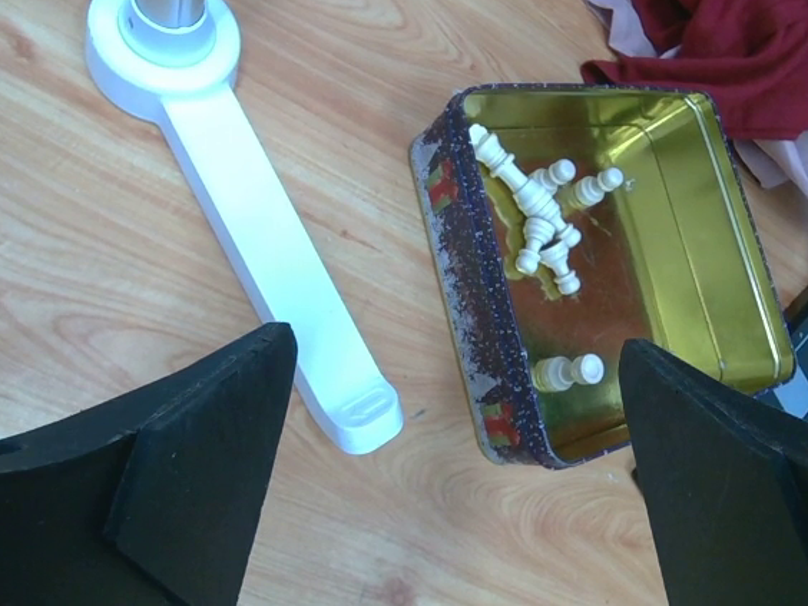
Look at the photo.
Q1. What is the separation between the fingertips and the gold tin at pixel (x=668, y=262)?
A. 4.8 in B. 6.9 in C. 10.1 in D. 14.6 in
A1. C. 10.1 in

